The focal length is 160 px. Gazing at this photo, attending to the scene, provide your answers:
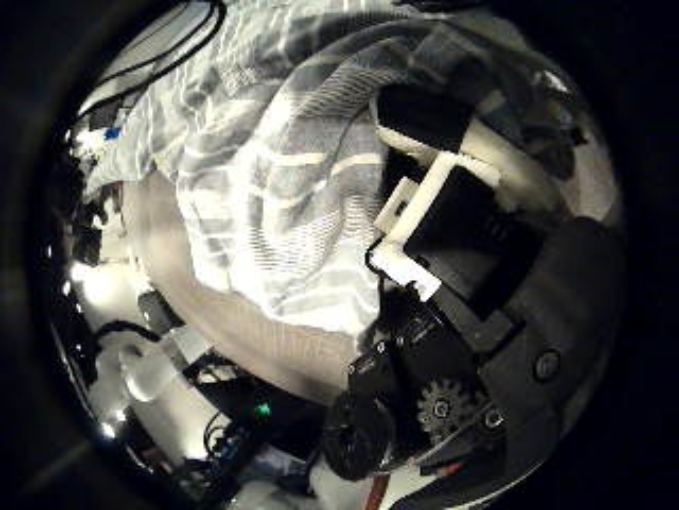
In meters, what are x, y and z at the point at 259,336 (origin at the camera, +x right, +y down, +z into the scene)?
(-0.077, 0.089, 0.145)

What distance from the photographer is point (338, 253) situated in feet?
0.301

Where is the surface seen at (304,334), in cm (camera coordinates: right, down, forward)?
(-2.4, 6.9, 12.2)

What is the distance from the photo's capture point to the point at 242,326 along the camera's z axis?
0.494 feet

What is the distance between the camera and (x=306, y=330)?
11.9 cm

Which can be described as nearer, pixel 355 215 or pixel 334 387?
pixel 355 215

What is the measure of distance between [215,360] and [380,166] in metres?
0.635

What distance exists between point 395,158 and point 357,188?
25mm

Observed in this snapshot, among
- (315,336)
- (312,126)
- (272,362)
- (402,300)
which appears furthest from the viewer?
(272,362)

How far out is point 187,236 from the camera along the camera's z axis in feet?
0.477

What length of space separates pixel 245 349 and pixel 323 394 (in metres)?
0.112

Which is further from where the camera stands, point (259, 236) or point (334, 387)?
point (334, 387)

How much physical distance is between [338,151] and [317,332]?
4.83 inches

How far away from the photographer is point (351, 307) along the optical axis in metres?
0.092

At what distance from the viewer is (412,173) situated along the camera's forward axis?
0.231 ft

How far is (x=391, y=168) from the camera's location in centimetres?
7.4

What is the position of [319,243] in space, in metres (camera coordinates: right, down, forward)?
(-0.008, -0.004, 0.086)

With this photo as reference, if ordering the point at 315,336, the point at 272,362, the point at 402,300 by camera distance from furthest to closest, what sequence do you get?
the point at 272,362 → the point at 315,336 → the point at 402,300

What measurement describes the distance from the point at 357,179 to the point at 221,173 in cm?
10.9

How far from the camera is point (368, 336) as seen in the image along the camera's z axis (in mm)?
93

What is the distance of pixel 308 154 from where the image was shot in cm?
7.2

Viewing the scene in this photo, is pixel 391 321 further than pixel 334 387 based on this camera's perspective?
No

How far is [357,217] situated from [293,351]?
13.4 cm
